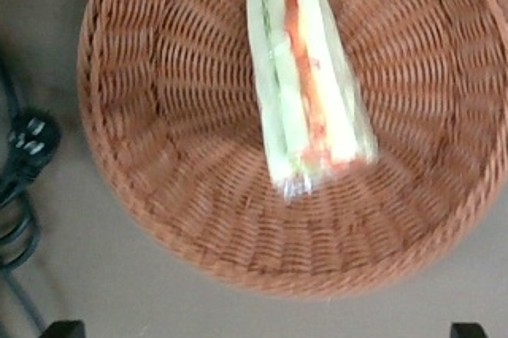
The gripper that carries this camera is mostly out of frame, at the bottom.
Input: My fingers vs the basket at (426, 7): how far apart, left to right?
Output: Looks like 8.7 centimeters to the right.
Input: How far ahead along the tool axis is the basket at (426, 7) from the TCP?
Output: I'd say 27.4 centimeters.
